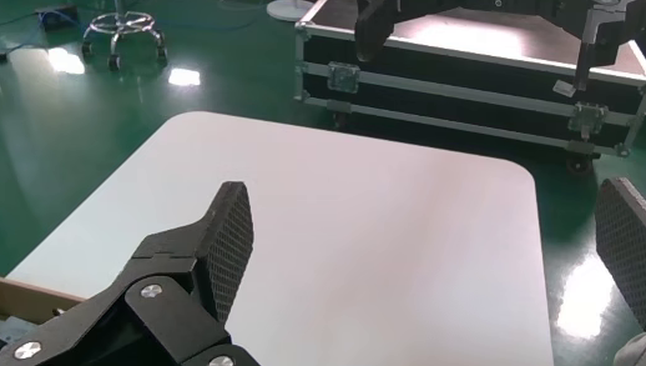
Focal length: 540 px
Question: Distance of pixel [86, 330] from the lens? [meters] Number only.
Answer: 0.106

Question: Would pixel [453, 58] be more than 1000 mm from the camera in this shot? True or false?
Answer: True.

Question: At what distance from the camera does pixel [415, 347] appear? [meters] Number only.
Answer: 0.546

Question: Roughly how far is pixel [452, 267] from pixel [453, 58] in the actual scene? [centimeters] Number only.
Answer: 131.7

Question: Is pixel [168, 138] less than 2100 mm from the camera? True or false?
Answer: True.

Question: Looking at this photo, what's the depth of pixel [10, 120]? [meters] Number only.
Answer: 2.197

